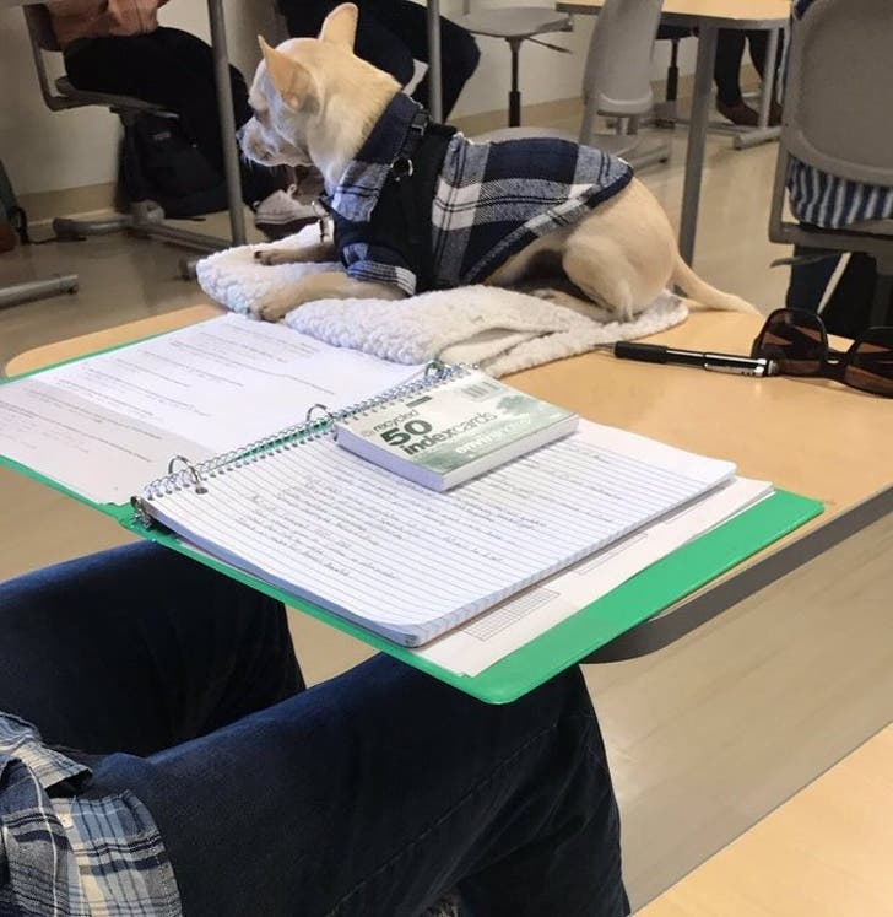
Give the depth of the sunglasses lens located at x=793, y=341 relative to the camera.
1.30 m
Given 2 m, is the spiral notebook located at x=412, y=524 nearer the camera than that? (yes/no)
yes
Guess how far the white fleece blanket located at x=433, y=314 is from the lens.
1.36 m
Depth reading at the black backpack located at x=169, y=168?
3.71 m
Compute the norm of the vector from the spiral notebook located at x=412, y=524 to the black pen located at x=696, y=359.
0.35 m
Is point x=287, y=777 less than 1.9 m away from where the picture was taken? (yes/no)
yes
